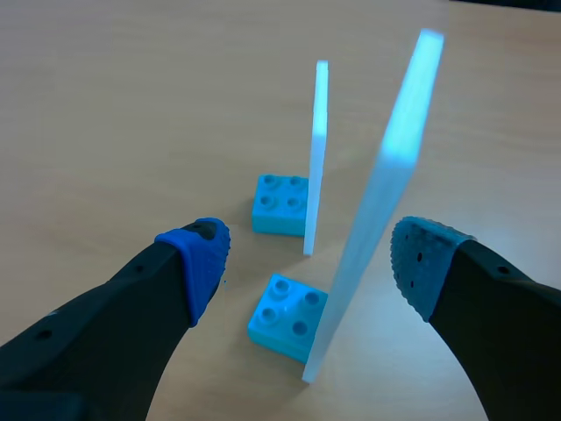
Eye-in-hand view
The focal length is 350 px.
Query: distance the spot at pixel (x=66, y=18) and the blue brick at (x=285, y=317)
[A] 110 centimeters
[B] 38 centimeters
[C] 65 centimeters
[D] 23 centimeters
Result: [B] 38 centimeters
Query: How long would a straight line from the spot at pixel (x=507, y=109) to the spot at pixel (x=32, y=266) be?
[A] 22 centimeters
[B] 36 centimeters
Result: [B] 36 centimeters
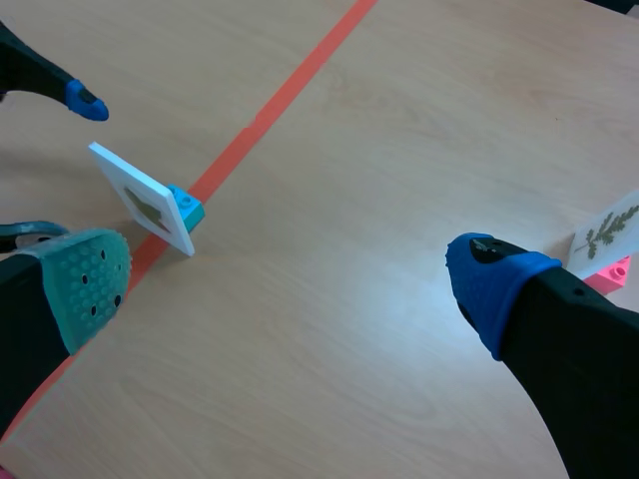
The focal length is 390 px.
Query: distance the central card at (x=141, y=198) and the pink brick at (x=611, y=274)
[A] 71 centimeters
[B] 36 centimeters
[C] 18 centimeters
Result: [B] 36 centimeters
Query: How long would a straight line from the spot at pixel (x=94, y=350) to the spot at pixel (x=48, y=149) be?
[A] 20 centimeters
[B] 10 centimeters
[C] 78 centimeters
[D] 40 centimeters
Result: [A] 20 centimeters
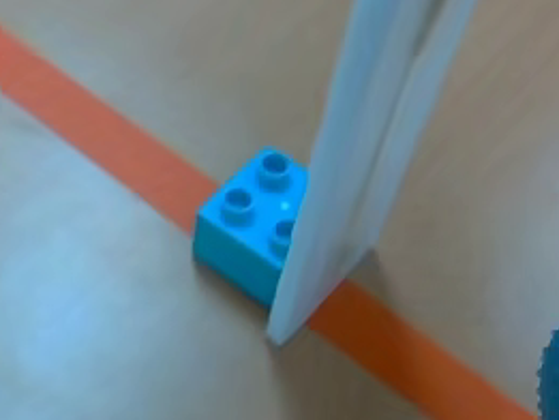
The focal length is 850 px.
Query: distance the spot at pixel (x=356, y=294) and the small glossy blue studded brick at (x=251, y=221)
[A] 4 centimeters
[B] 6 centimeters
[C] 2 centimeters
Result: [A] 4 centimeters
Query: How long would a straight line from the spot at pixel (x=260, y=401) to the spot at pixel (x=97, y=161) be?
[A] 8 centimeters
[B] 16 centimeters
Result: [A] 8 centimeters
